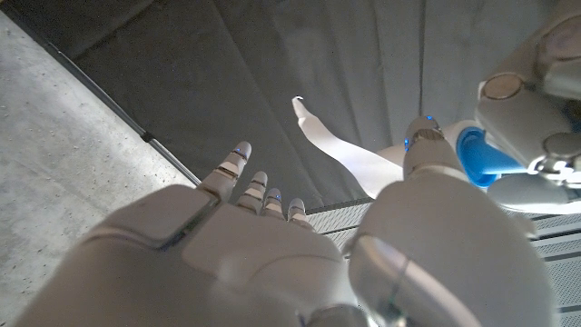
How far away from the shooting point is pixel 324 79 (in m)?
0.497

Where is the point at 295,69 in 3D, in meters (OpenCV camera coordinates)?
(0.003, -0.224, 0.483)

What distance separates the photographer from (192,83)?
51.0 cm

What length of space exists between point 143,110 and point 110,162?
0.555ft

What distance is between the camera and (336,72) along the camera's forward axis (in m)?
0.486

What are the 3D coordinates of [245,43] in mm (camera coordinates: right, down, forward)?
(-108, -261, 447)

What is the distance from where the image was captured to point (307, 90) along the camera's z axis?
517mm

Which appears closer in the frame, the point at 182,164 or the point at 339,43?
the point at 339,43

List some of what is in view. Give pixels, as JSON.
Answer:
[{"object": "white roll", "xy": [340, 149]}, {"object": "blue handle", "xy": [479, 155]}]

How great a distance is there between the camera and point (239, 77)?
498 mm

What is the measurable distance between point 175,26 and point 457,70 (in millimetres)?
646

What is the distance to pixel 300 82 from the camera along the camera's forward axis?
19.79 inches

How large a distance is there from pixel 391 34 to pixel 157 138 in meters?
0.688

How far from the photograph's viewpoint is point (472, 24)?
0.417 m

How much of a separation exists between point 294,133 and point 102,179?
1.770 ft

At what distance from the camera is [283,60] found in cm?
47.0

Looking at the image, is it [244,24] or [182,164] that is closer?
[244,24]

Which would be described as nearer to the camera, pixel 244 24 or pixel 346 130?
pixel 244 24
